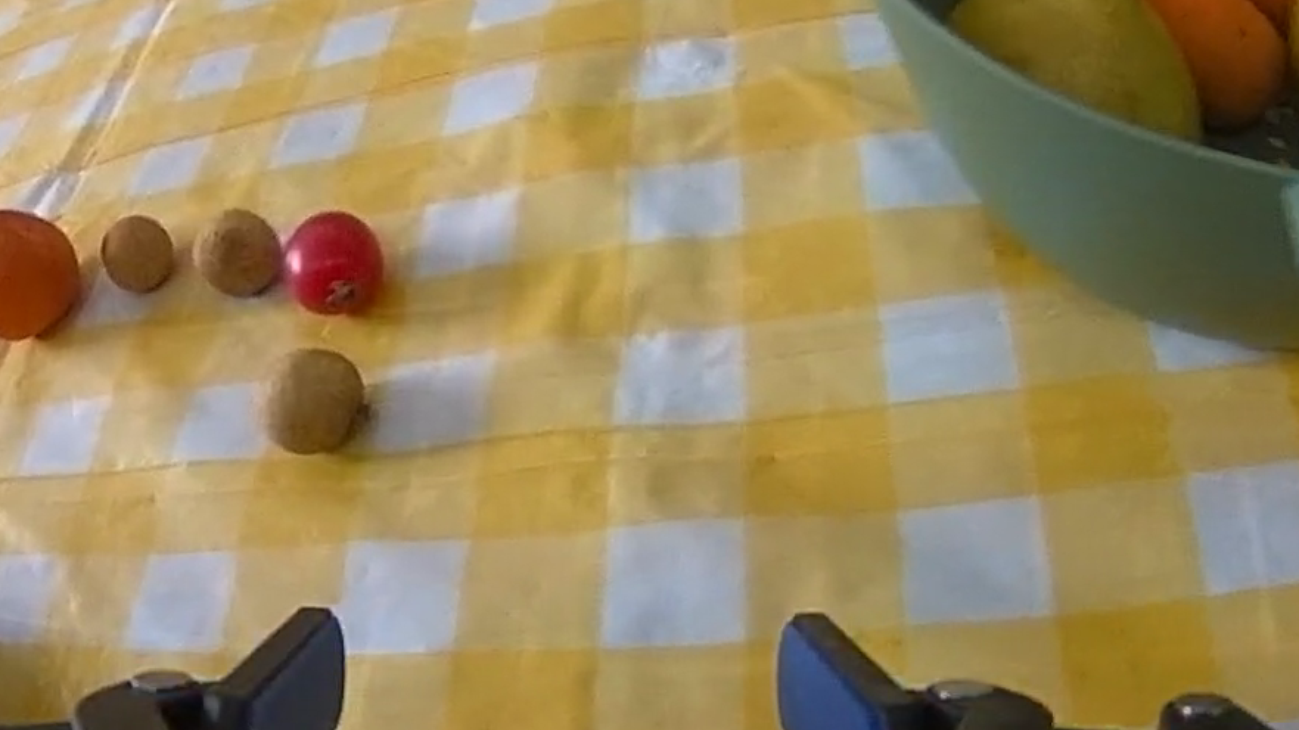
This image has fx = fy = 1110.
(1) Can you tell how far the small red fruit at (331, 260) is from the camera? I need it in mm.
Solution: 294 millimeters.
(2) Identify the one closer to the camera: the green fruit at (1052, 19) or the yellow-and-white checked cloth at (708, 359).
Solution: The green fruit.
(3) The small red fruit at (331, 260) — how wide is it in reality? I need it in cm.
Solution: 2.8 centimeters.
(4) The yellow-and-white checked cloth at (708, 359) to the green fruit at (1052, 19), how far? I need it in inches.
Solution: 4.4 inches.
